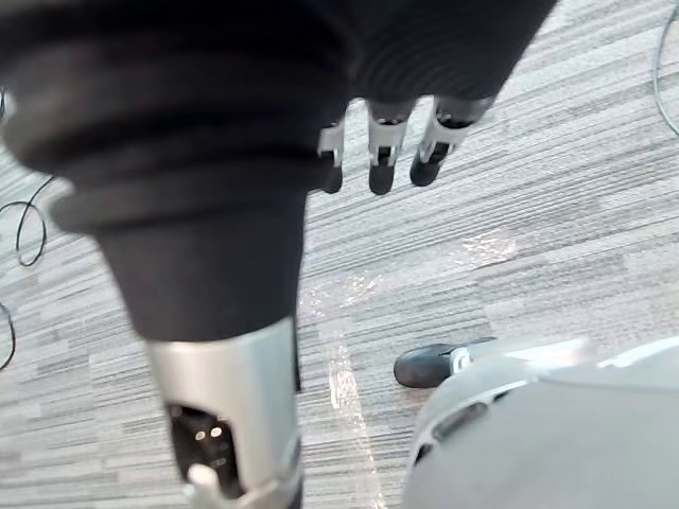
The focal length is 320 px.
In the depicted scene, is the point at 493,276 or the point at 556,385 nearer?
the point at 556,385

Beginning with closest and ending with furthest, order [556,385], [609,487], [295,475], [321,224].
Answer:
[295,475]
[609,487]
[556,385]
[321,224]

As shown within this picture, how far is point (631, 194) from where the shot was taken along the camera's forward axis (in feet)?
1.58

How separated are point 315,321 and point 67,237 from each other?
757 millimetres

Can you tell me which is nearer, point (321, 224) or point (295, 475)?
point (295, 475)

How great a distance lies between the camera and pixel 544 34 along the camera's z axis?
54.5 centimetres

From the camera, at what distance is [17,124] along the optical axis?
44 millimetres

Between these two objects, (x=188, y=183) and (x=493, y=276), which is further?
(x=493, y=276)

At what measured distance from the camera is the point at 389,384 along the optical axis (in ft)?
1.81

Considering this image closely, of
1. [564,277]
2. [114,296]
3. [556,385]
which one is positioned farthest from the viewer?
[114,296]

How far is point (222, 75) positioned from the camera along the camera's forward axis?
0.04 m

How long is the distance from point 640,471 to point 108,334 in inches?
36.80

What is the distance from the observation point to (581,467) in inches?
5.61

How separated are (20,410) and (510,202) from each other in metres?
1.30

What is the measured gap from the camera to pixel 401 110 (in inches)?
4.21

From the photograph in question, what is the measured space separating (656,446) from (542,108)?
0.57 meters

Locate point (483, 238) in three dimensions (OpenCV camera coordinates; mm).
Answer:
(256, -48, 533)

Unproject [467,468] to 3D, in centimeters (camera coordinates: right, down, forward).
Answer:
(8.0, 11.8, 18.6)

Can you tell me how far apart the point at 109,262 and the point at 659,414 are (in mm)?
219

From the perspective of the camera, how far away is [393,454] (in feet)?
1.76

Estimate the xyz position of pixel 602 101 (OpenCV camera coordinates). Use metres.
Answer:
(0.441, -0.269, 0.509)

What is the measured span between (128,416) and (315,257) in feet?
1.88

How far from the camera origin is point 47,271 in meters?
0.88
